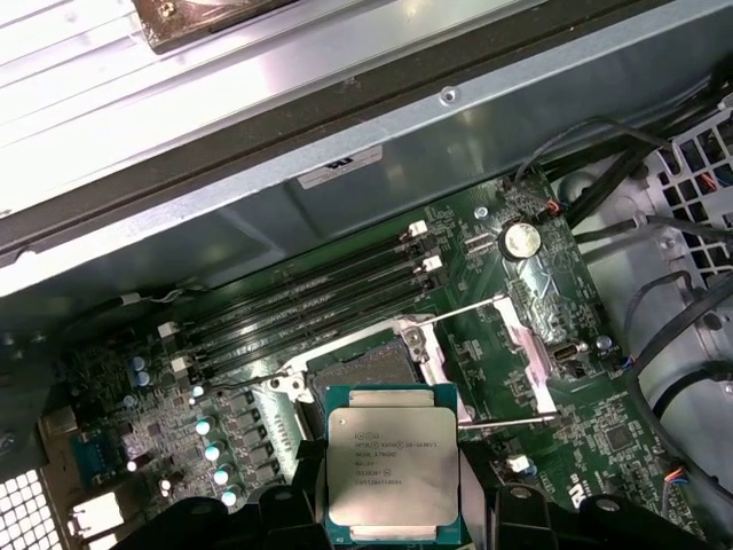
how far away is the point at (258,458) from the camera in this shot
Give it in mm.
250
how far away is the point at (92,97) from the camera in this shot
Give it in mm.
297
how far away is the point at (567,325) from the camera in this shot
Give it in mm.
257
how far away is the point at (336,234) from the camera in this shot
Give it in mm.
258
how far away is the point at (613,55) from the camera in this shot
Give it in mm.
118
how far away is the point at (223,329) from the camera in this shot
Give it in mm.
261
